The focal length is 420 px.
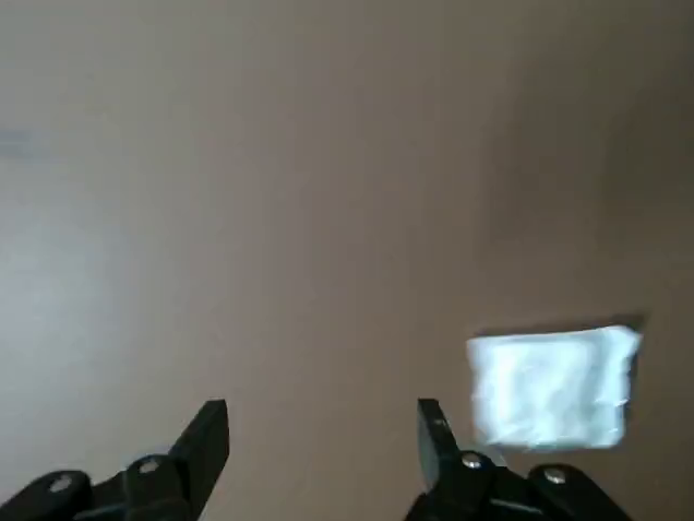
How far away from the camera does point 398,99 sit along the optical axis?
258mm

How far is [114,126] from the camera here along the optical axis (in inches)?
10.41

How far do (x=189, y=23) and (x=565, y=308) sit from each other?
30.5 cm

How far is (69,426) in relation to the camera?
32.7 cm

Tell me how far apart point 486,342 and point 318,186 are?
0.16 m

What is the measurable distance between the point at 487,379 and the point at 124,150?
0.969 feet

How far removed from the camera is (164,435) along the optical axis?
1.078 feet

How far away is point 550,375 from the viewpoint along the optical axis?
0.31m

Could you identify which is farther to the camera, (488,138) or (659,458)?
(659,458)

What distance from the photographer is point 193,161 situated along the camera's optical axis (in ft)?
0.89

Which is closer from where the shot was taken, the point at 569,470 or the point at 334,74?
the point at 569,470

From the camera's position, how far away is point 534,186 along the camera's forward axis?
0.27 m

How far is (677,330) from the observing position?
0.30m

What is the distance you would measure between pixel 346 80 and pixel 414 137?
0.05 metres

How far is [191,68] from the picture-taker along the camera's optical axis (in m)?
0.26

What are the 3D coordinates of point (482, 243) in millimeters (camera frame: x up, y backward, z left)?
(12, -283, -91)

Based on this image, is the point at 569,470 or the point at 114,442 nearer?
the point at 569,470

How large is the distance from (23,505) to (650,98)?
339 millimetres

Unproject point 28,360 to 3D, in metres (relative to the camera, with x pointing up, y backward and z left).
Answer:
(-0.075, -0.312, 0.237)

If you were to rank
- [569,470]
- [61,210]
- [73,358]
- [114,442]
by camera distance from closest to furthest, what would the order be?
1. [569,470]
2. [61,210]
3. [73,358]
4. [114,442]

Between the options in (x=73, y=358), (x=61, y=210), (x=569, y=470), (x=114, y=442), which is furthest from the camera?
(x=114, y=442)

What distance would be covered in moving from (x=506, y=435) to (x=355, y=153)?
24.1 cm

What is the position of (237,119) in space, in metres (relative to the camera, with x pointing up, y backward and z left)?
(0.088, -0.263, 0.068)
